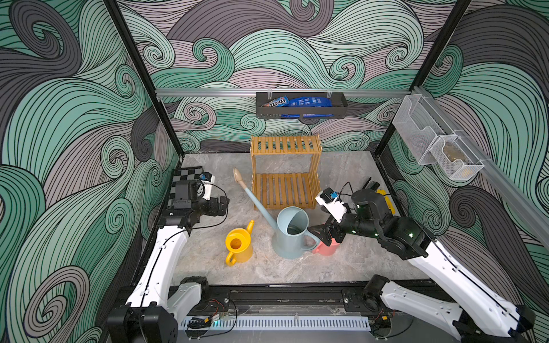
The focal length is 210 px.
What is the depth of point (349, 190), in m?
1.067
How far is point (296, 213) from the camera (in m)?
0.736
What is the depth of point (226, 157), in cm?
121.8
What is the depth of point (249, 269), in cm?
82.1
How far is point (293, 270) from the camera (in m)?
0.818
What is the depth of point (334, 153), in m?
1.238
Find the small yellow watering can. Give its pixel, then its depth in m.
(239, 247), 0.759 m
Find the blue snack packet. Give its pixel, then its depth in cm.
(325, 101), 94.0 cm
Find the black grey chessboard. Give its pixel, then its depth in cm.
(193, 173), 108.8 cm
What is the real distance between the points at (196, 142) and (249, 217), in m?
0.577
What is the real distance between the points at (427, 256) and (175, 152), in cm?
123.2
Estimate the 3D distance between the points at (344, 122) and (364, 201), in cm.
74.4
